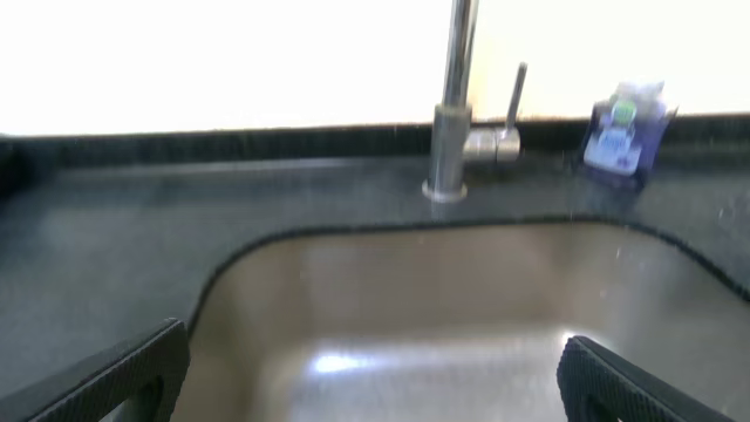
### Determine whether the soap bottle @ (631, 117) is within 0.3m of the end-effector fingertips. Yes or no?
No.

### Tell me how much farther the gripper must advance to line up with the faucet @ (481, 145). Measure in m. Round it.
Approximately 0.30m.

### Does the faucet @ (481, 145) lie left or right of the jaws?
The answer is right.

